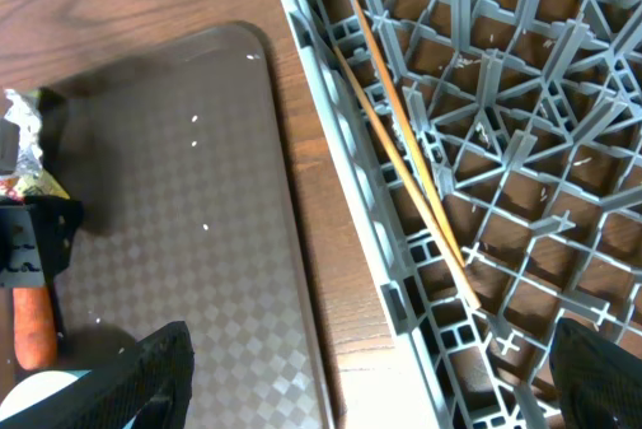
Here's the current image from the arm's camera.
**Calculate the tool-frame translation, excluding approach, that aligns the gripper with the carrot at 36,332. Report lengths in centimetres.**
30.8 cm to the left / 18.9 cm down.

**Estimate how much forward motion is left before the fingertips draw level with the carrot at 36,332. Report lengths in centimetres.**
About 21.5 cm.

